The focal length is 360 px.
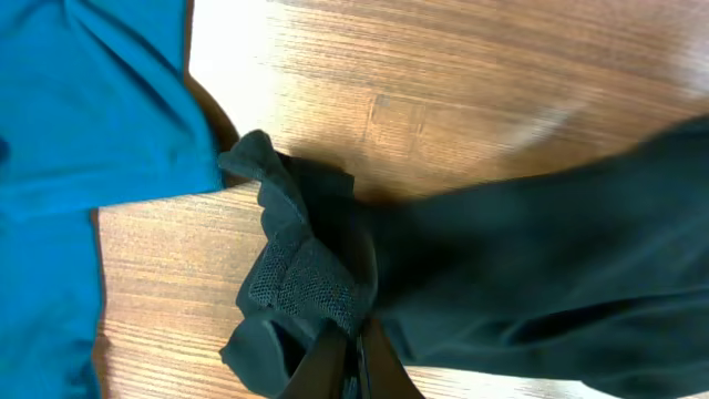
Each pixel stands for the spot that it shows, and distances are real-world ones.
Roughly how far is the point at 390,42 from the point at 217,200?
165mm

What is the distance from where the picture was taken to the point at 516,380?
12.66 inches

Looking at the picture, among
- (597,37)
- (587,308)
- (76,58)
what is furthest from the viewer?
(587,308)

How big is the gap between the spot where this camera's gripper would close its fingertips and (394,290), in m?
0.176

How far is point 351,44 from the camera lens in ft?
0.781

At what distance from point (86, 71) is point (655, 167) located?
1.278 ft

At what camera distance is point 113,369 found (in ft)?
0.998

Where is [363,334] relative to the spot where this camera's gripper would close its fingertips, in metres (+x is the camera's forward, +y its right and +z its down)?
(-0.017, 0.003, -0.005)

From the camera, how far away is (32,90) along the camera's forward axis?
22.7cm

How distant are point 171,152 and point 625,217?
0.318 m

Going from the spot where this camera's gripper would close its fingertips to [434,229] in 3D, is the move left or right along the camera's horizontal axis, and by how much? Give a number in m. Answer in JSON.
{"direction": "right", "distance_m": 0.060}

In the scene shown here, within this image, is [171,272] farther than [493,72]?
Yes

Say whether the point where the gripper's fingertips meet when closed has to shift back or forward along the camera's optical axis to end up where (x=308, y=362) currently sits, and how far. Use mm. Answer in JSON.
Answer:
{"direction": "back", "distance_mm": 29}

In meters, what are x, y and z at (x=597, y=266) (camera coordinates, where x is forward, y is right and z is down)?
(0.257, 0.175, 0.048)

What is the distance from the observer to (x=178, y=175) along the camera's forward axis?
23.6cm

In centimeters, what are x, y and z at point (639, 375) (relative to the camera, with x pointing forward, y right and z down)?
(27.7, 22.2, 13.6)

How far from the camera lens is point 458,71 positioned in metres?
0.245

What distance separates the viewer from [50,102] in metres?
0.230

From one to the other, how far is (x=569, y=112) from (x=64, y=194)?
361 millimetres

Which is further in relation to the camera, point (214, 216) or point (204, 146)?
point (214, 216)

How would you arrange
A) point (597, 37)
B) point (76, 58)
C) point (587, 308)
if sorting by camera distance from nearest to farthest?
point (76, 58) < point (597, 37) < point (587, 308)

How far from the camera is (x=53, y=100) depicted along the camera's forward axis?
23.0 cm

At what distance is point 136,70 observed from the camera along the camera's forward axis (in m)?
0.220

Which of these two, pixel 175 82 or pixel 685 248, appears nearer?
pixel 175 82

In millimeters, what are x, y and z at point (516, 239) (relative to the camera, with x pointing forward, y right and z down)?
(262, 119, 29)

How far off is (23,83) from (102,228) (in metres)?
0.106

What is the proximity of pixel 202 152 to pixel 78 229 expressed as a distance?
125mm
